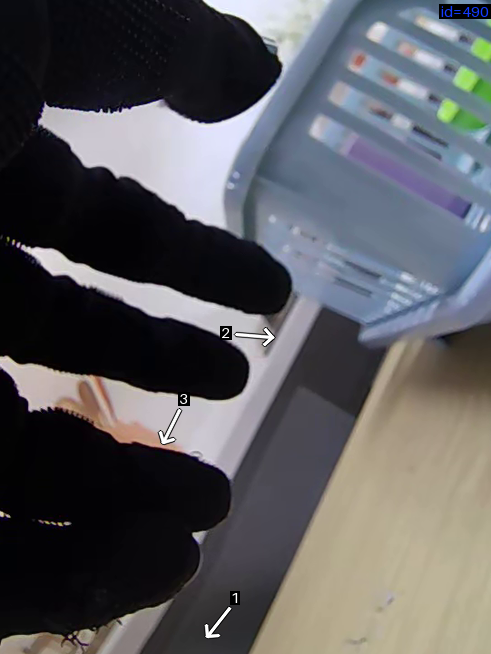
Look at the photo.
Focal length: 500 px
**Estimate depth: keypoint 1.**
Close to 52.6 cm.

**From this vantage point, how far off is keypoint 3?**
59.0 cm from the camera.

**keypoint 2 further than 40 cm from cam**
Yes.

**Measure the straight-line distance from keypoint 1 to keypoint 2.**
Best guess: 32.0 cm.

